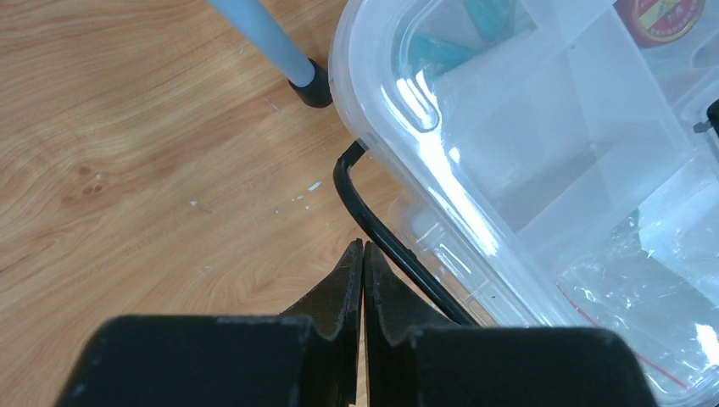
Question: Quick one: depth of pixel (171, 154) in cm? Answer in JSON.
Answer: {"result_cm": 20.3}

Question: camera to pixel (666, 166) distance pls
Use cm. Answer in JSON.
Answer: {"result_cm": 23.0}

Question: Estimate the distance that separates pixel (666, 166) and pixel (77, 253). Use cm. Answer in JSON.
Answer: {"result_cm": 36.1}

